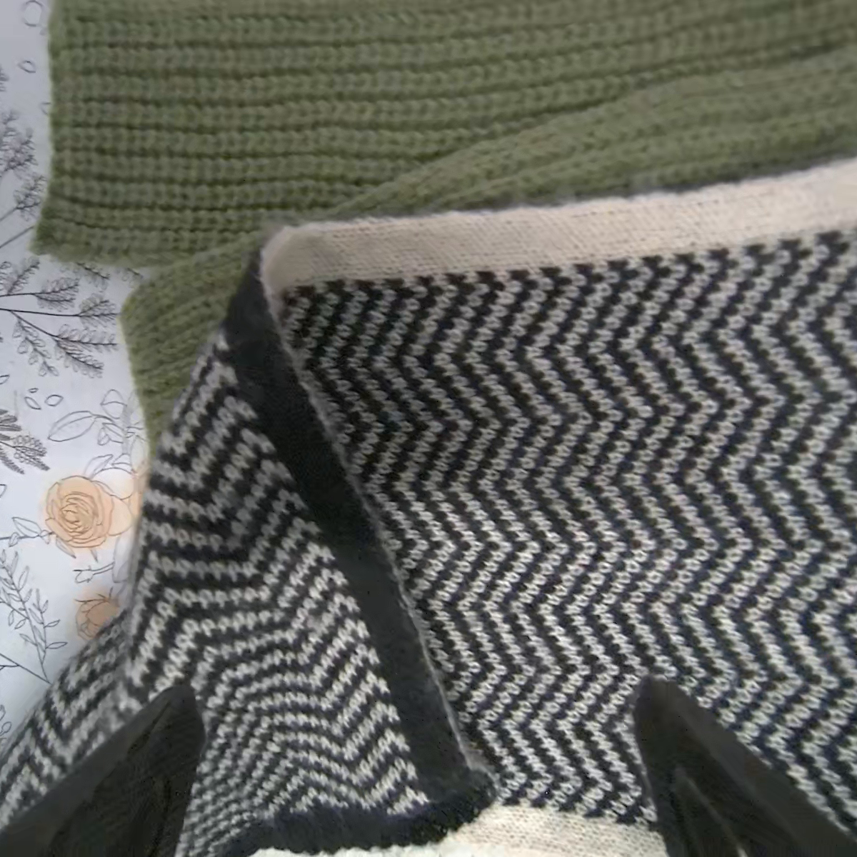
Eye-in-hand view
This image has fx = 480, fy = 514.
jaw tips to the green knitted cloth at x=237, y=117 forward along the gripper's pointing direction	4.5 in
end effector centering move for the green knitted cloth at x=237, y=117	left by 2.1 in and up by 4.0 in
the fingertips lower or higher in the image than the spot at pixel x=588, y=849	higher
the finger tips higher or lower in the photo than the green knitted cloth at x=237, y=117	lower
